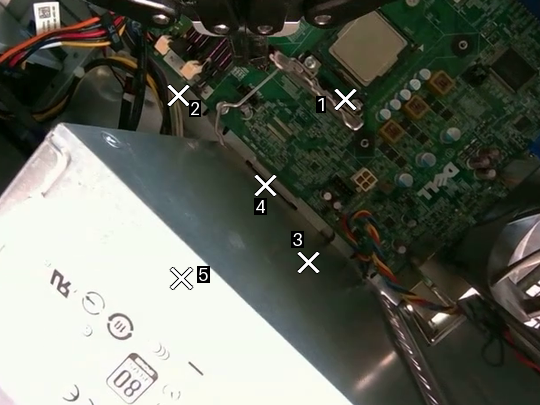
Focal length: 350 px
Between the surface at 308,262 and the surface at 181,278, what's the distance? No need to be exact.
The distance is about 0.08 meters.
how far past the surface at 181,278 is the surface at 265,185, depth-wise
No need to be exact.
Around 0.14 meters deeper.
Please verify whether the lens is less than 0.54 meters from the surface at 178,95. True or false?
true
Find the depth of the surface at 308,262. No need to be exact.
The camera is 0.15 meters from the surface at 308,262.
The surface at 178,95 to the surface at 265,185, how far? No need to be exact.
About 0.08 meters apart.
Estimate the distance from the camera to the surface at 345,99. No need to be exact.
Maybe 0.20 meters.
